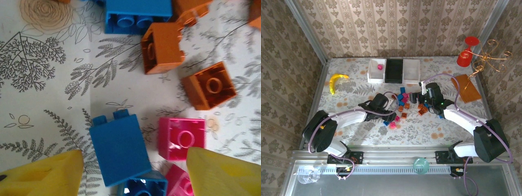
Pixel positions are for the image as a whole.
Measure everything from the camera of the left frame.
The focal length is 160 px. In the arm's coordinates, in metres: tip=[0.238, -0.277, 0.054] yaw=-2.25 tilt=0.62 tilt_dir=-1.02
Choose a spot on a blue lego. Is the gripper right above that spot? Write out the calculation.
Blue lego: at (119, 149)
Spot straight below the gripper: (131, 153)
Offset right in the picture ≈ -0.008 m
Offset up in the picture ≈ 0.002 m
Picture right, in the arm's axes = (cos(yaw), sin(yaw)) = (cos(-2.25), sin(-2.25)) = (-0.628, -0.778)
Picture up, in the arm's axes = (-sin(yaw), cos(yaw)) = (0.778, -0.628)
Move = offset right * picture right + offset up * picture up = -0.008 * (-0.628, -0.778) + 0.002 * (0.778, -0.628) = (0.007, 0.005) m
Goal = tip + move = (0.238, -0.277) + (0.007, 0.005) = (0.245, -0.272) m
Distance to move = sqrt(0.007^2 + 0.005^2) = 0.009 m
Lined up (within 0.02 m)? 0.009 < 0.02, so yes
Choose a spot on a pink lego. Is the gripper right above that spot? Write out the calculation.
Pink lego: at (182, 139)
Spot straight below the gripper: (131, 153)
Offset right in the picture ≈ 0.044 m
Offset up in the picture ≈ 0.005 m
Picture right, in the arm's axes = (cos(yaw), sin(yaw)) = (cos(-2.25), sin(-2.25)) = (-0.628, -0.778)
Picture up, in the arm's axes = (-sin(yaw), cos(yaw)) = (0.778, -0.628)
Move = offset right * picture right + offset up * picture up = 0.044 * (-0.628, -0.778) + 0.005 * (0.778, -0.628) = (-0.024, -0.037) m
Goal = tip + move = (0.238, -0.277) + (-0.024, -0.037) = (0.214, -0.314) m
Distance to move = sqrt((-0.024)^2 + (-0.037)^2) = 0.044 m
Lined up (within 0.02 m)? 0.044 >= 0.02, so no
